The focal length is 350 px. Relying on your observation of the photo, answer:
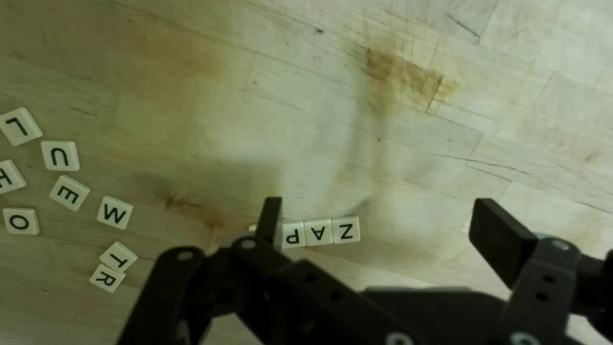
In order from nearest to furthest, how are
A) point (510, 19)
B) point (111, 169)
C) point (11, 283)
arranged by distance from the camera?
point (510, 19), point (111, 169), point (11, 283)

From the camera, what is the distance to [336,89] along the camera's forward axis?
21.0cm

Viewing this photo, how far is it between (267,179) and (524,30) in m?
0.17

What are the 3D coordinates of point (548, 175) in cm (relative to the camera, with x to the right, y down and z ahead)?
(15.9, 0.1, 23.4)

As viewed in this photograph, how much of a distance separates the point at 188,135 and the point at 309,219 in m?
0.10

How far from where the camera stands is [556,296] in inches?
3.32

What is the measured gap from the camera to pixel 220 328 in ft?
0.91

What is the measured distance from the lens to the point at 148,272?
0.26 m

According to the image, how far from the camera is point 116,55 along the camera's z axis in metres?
0.20

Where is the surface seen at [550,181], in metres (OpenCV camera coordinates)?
(0.162, 0.005, 0.236)

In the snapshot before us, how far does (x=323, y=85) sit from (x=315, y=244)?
10.9 centimetres

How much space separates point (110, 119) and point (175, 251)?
144 millimetres

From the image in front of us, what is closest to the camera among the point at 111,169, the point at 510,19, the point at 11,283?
the point at 510,19

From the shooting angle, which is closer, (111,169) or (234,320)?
(111,169)

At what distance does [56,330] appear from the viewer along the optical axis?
27.1 cm

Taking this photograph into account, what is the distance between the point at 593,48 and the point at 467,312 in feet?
0.66

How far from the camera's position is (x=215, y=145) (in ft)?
0.72

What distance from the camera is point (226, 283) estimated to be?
112 millimetres

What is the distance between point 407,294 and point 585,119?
20.5 centimetres

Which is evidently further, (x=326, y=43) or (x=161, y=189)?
(x=161, y=189)

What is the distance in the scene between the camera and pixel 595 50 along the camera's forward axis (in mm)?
205

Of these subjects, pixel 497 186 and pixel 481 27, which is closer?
pixel 481 27

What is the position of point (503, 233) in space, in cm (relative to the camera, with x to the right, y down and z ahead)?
(7.4, 2.3, 13.4)
